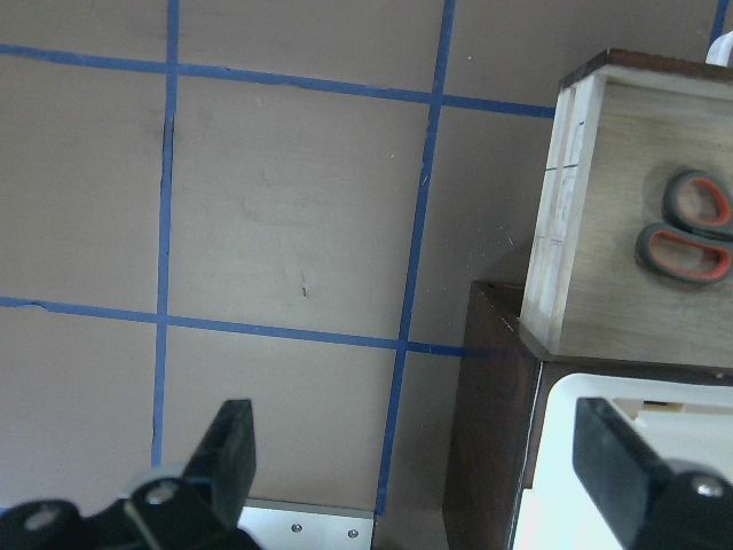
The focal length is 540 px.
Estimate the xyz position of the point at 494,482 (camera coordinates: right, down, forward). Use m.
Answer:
(0.084, 0.149, 0.380)

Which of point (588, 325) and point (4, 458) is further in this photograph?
point (4, 458)

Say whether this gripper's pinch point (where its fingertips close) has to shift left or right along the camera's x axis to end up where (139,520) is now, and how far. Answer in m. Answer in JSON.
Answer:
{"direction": "left", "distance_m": 0.052}

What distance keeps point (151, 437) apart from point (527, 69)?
1.683 feet

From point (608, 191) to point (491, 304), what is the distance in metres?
0.123

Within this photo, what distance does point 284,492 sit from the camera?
56.5 centimetres

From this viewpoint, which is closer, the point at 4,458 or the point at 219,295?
the point at 219,295

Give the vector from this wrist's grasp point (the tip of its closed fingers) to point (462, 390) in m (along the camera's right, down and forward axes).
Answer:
(0.072, 0.074, 0.356)

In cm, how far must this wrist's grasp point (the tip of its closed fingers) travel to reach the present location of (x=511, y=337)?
23.1

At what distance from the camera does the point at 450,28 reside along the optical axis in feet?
1.546

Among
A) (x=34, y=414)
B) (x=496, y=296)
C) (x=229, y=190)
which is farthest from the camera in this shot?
(x=34, y=414)

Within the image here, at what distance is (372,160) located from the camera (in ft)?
1.623

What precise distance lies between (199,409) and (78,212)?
0.736 ft

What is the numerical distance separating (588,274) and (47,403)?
529 mm

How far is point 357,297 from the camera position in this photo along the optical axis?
0.521 meters

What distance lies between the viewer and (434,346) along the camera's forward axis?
0.532m

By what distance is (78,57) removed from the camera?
0.475 meters

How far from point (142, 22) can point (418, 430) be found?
1.519 feet

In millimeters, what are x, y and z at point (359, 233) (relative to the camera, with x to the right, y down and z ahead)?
(-16, -38, 509)

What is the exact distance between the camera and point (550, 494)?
0.326 m

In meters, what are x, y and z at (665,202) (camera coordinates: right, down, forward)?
(0.207, -0.051, 0.380)

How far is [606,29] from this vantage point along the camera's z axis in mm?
473

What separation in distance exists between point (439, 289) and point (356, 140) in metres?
0.161

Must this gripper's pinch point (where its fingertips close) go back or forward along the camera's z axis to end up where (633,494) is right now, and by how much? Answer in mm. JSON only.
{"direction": "back", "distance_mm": 51}

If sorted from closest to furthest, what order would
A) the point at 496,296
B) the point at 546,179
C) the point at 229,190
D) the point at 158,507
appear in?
1. the point at 158,507
2. the point at 546,179
3. the point at 496,296
4. the point at 229,190

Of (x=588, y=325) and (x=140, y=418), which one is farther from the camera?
(x=140, y=418)

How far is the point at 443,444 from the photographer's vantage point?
55.5 centimetres
